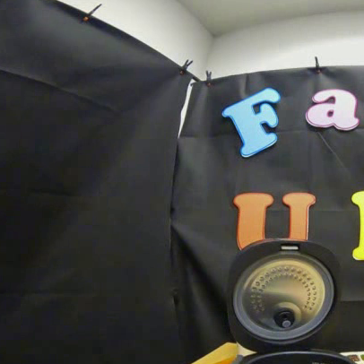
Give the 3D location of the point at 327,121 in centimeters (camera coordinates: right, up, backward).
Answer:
(54.4, 29.2, -100.8)

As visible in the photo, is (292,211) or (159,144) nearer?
(292,211)

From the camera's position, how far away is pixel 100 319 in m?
0.848

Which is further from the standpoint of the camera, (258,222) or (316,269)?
(258,222)

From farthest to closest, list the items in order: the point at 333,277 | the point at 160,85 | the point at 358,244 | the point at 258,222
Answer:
1. the point at 160,85
2. the point at 258,222
3. the point at 358,244
4. the point at 333,277

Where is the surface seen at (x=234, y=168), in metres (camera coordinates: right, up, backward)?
(0.209, 0.062, -1.143)

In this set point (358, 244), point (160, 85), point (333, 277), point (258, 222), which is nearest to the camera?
point (333, 277)

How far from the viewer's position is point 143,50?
117.1 centimetres

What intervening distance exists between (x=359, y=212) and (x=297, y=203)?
0.757 feet

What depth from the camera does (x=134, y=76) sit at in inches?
44.56

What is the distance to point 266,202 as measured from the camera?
101.9cm

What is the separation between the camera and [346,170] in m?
0.909

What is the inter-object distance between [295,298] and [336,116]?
2.845ft

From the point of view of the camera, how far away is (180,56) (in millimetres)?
1745

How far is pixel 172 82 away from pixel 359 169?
3.084 feet

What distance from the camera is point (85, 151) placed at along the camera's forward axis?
959 millimetres

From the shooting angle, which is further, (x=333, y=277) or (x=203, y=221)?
(x=203, y=221)

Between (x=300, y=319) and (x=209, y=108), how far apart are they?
1.114m

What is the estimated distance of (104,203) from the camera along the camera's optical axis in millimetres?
983

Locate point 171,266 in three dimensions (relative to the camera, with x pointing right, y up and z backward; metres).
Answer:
(-0.056, -0.373, -1.117)

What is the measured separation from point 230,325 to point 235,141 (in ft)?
2.896

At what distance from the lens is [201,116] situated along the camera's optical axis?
1.321 m

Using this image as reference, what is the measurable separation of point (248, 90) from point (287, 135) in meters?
0.352
